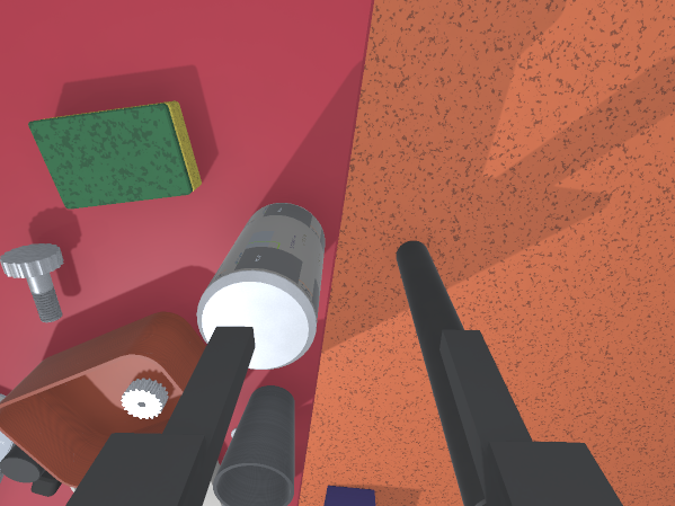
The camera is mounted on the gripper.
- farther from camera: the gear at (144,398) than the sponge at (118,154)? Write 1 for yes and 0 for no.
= 1
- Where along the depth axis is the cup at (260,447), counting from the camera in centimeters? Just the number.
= 31.8
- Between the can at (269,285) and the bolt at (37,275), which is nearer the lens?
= can
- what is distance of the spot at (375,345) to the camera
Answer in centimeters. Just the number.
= 122.4
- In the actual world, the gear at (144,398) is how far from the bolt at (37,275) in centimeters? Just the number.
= 15.0
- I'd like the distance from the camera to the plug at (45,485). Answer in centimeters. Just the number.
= 42.1
